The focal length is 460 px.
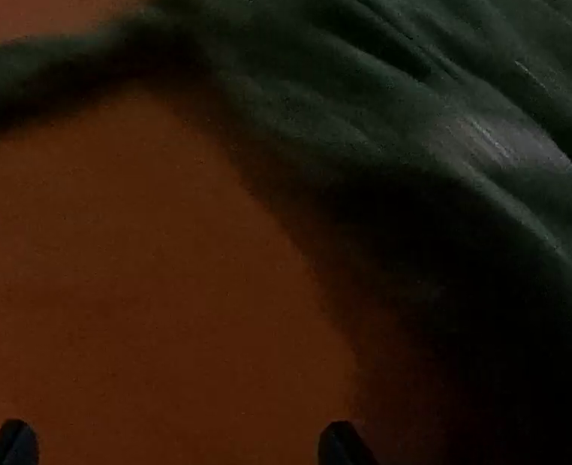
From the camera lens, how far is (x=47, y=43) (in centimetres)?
22.2

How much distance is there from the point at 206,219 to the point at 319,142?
2.09 inches

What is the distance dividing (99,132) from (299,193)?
10.1 centimetres

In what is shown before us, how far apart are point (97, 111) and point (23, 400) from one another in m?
0.15

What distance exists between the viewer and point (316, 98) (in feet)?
0.63

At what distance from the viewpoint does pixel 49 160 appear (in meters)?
0.20

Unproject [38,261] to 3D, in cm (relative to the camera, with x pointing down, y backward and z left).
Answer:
(0.9, -16.2, 9.6)

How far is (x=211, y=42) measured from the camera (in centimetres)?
21.8

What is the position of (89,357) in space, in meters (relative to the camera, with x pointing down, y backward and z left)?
(0.041, -0.139, 0.064)

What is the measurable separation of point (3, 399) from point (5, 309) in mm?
36

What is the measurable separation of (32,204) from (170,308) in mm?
86

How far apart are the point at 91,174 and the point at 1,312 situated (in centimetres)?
7.2

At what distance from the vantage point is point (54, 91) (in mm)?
219

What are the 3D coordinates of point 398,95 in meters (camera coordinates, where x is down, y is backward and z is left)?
(-0.057, -0.185, -0.048)

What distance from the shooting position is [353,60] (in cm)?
19.6

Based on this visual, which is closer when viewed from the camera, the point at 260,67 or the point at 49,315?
the point at 49,315

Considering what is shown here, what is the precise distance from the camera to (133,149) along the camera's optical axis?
7.74 inches

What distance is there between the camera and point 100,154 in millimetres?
196

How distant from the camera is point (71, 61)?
215mm
